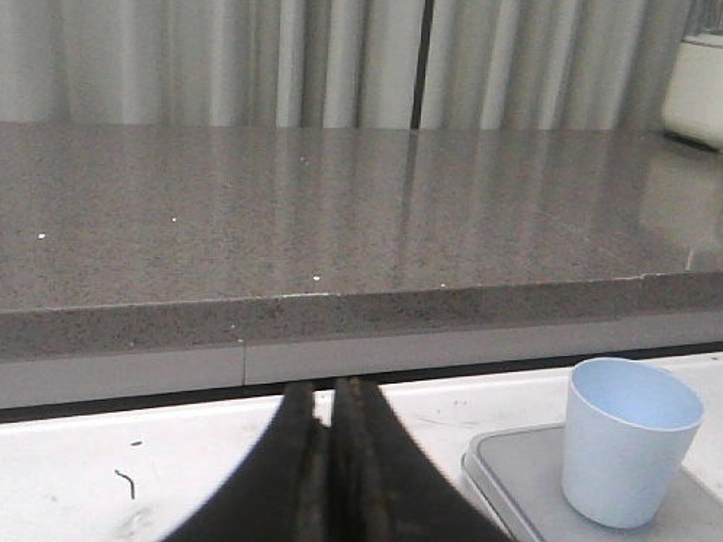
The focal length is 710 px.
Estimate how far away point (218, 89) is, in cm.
112.7
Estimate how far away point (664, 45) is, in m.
1.341
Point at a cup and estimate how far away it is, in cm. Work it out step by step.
Position in the image: (620, 462)
Opposite edges: (617, 526), (641, 362)
Span in pixels = sqrt((641 - 617)^2 + (526 - 362)^2) = 166 px
Real span: about 10.1 cm
Distance = focal length * real span / span in pixels = 710 * 10.1 / 166 = 43.2 cm
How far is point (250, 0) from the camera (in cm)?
110.3
